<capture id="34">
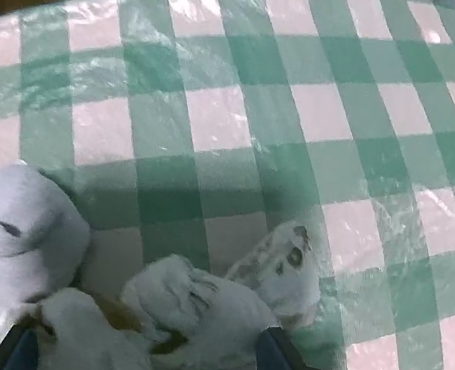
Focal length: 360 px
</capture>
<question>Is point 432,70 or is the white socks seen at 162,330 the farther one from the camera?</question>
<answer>Point 432,70.</answer>
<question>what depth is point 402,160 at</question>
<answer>19.5 cm.</answer>
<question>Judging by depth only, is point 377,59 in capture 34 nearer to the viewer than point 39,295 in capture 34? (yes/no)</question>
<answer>No.</answer>
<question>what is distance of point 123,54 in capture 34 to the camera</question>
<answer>19.0 cm.</answer>
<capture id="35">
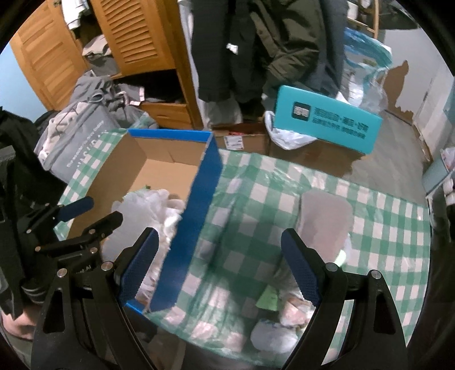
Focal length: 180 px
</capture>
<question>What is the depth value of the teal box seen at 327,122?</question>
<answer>42.0 cm.</answer>
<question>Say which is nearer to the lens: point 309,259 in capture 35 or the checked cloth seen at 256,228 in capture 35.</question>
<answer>Point 309,259 in capture 35.</answer>
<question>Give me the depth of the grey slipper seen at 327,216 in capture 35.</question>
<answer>25.8 cm.</answer>
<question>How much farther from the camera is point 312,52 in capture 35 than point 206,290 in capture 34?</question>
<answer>19.0 cm.</answer>
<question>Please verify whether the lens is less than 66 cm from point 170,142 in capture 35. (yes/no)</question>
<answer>Yes.</answer>
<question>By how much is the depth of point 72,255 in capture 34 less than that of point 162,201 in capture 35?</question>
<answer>13.8 cm.</answer>
